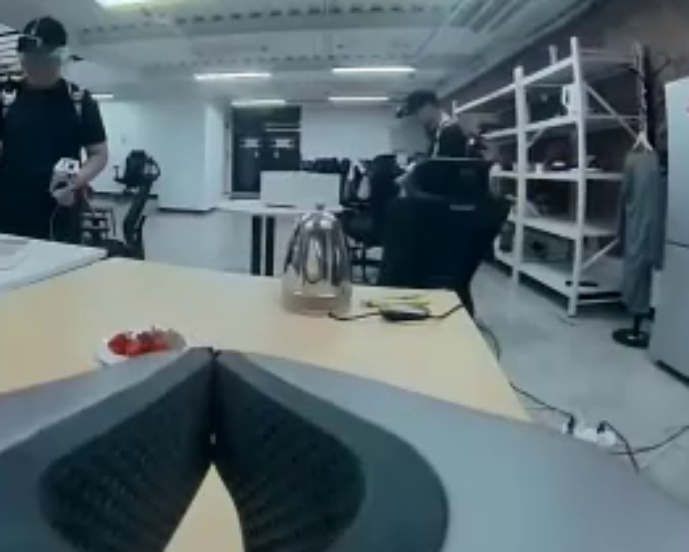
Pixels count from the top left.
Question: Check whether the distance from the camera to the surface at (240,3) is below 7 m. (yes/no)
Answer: Yes

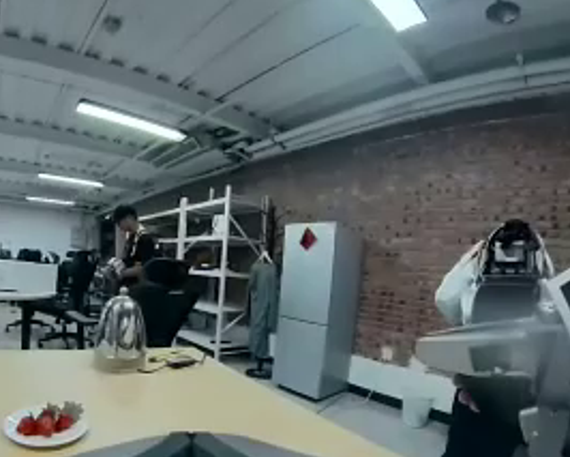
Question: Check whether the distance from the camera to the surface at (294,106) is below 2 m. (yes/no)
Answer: No

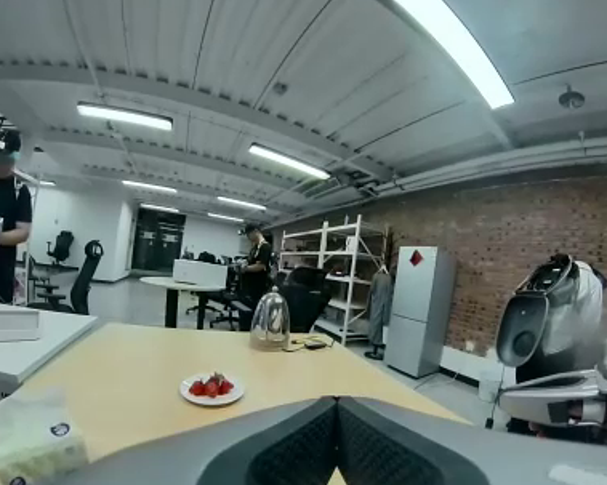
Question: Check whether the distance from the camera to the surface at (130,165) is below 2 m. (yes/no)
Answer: No

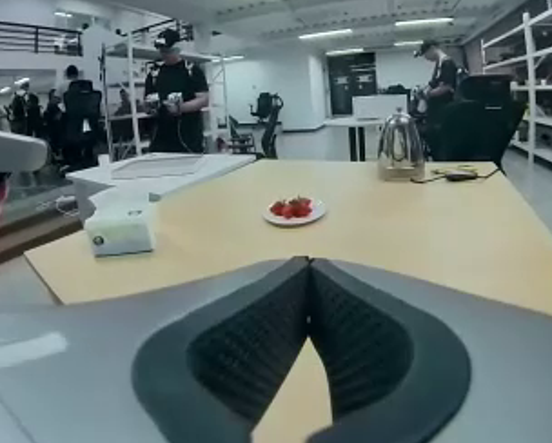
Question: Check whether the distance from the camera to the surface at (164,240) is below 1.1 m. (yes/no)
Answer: Yes

